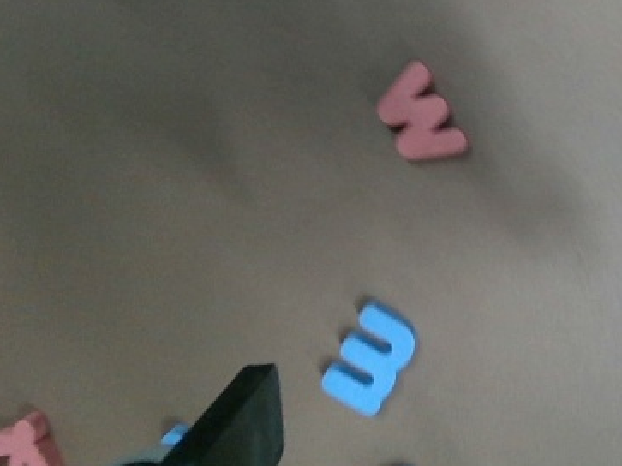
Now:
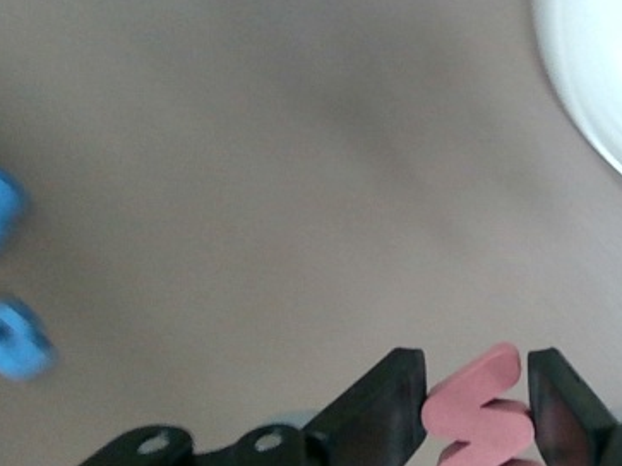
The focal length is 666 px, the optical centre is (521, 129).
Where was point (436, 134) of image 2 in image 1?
out of view
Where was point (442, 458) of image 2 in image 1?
moved
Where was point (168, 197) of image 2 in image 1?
[593, 335]
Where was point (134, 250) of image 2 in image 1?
[550, 400]
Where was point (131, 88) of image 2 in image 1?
[547, 201]
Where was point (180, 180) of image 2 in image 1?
[607, 314]
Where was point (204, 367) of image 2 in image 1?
out of view
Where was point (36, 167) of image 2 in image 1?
[431, 299]
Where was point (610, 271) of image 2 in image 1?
out of view
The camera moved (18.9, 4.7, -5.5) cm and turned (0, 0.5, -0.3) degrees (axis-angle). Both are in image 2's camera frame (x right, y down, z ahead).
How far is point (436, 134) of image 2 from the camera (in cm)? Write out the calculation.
In image 1: out of view, so can't triangulate
Depth by eye ≈ 30.9 cm
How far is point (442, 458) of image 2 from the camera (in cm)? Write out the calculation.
In image 1: it moved, so can't triangulate
Depth by eye ≈ 14.5 cm
